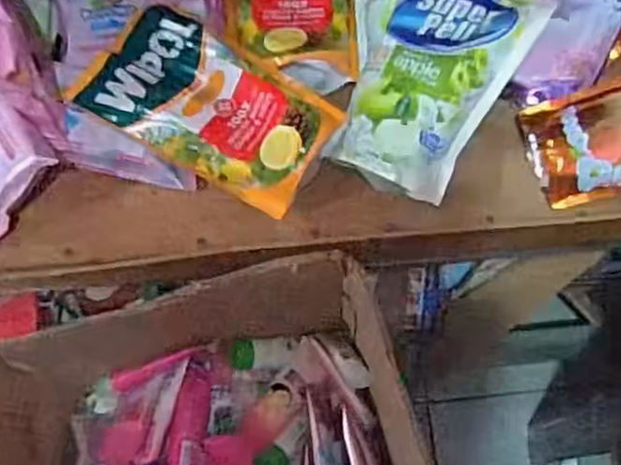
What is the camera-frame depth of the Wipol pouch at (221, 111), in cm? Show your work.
Edge pixels: (98, 56), (301, 183)
Actual size parallel to the image plane ≈ 22.1 cm
Size in pixels = sqrt((301 - 98)^2 + (183 - 56)^2) = 239 px
Focal length ≈ 710 px
Depth = focal length * actual size / size in pixels = 710 * 22.1 / 239 = 65.7 cm
